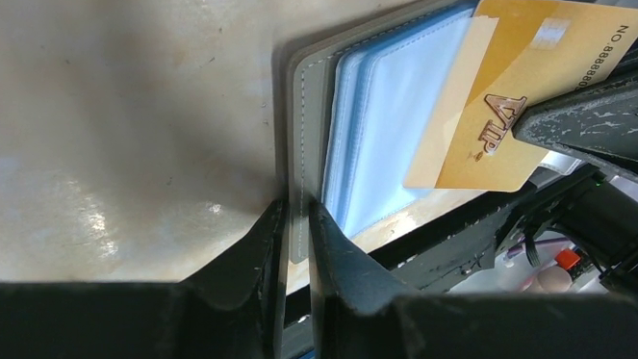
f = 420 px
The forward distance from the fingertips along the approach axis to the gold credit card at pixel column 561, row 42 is 33 mm.
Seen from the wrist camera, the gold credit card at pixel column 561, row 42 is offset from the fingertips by 86 mm right.
